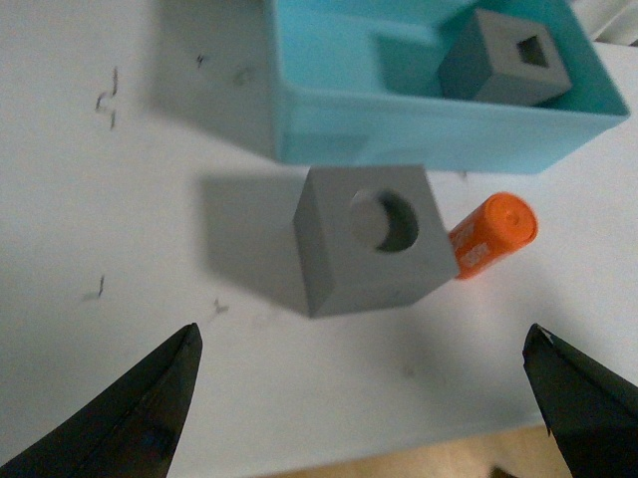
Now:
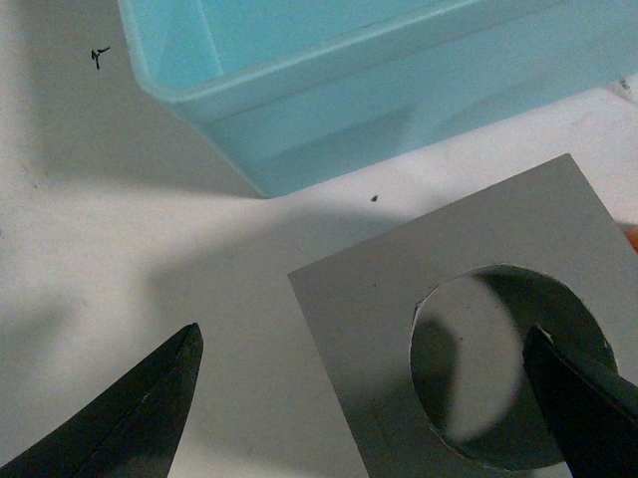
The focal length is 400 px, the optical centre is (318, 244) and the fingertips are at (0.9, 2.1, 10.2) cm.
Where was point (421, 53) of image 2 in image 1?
[380, 112]
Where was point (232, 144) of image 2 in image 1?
[292, 118]
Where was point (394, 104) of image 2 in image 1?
[362, 132]
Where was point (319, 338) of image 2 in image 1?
[318, 191]
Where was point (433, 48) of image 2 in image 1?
[385, 112]
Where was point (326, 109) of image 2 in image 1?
[337, 119]
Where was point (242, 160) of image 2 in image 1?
[290, 129]
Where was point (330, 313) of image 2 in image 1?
[324, 184]
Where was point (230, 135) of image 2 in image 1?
[294, 114]
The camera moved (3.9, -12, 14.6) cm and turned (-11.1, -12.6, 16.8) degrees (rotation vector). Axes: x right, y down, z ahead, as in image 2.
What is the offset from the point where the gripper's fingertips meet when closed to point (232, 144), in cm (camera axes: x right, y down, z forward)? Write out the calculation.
Same point in image 1: (292, 118)
Lens distortion: small
With the camera's turn undone = (292, 118) rotated by (11.1, 12.6, -16.8) degrees = (330, 28)
Shift in y = 28 − 144 = -116 px
Pixels from centre = 28 − 244 = -216 px
Depth = (focal length × move down − pixels from centre × move ahead) / shift = (400 × (-12) − (-216) × 14.6) / (-116) = (-4800 − (-3153.6)) / (-116) = -1646.4 / (-116) = 14.2 cm
Right of the camera = (x − centre x) × depth / focal length = (232 − 318) × 14.2 / 400 = -3.1 cm
Down from the camera = (y − centre y) × depth / focal length = (144 − 244) × 14.2 / 400 = -3.5 cm
Offset = (right, down, depth) − fingertips = (-3.1, -3.5, 14.2) − (0.9, 2.1, 10.2) = (-4.0, -5.6, 4.0) cm
Is that point where the fingertips would close? no
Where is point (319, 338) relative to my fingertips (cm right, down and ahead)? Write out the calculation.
Same point in image 1: (318, 191)
Lens distortion: small
With the camera's turn undone = (318, 191) rotated by (11.1, 12.6, -16.8) degrees = (380, 97)
Shift in y = 97 − 338 = -241 px
Pixels from centre = 97 − 244 = -147 px
Depth = (focal length × move down − pixels from centre × move ahead) / shift = (400 × (-12) − (-147) × 14.6) / (-241) = (-4800 − (-2146.2)) / (-241) = -2653.8 / (-241) = 11.0 cm
Right of the camera = (x − centre x) × depth / focal length = (319 − 318) × 11.0 / 400 = 0.0 cm
Down from the camera = (y − centre y) × depth / focal length = (338 − 244) × 11.0 / 400 = 2.6 cm
Offset = (right, down, depth) − fingertips = (0.0, 2.6, 11.0) − (0.9, 2.1, 10.2) = (-0.9, 0.5, 0.8) cm
Is that point where the fingertips would close? maybe
